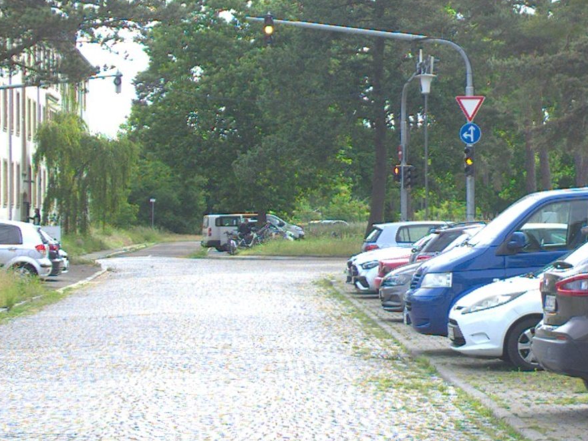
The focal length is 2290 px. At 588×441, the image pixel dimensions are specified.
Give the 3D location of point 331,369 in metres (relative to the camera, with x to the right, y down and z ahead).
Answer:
(0.38, 1.52, 23.44)

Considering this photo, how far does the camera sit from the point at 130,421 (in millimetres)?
16914

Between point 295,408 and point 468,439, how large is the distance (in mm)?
2037

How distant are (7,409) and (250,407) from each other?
6.37 feet

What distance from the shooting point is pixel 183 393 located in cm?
1969

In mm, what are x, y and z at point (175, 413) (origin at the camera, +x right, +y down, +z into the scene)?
(-906, 1460, 17507)

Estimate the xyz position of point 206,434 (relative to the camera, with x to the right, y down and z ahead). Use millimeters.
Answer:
(-604, 1476, 15905)

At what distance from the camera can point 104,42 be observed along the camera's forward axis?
67470 millimetres

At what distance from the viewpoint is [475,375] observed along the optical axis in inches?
914

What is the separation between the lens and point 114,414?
692 inches

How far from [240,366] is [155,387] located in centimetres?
326

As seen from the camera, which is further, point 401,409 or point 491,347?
point 491,347

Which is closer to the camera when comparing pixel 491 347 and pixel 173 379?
pixel 173 379

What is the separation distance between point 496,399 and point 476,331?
4400 mm

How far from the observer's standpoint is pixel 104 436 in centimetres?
1591

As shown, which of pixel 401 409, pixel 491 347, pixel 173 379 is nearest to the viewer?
pixel 401 409

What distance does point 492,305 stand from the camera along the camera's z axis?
24.2 meters

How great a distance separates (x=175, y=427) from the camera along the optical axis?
16351 mm

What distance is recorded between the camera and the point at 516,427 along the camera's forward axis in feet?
58.6

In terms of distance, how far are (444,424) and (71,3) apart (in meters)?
50.3

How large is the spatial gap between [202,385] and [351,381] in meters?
2.00

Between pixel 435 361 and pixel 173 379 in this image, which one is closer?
pixel 173 379

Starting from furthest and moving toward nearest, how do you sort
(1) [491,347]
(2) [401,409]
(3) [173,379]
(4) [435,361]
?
(4) [435,361], (1) [491,347], (3) [173,379], (2) [401,409]
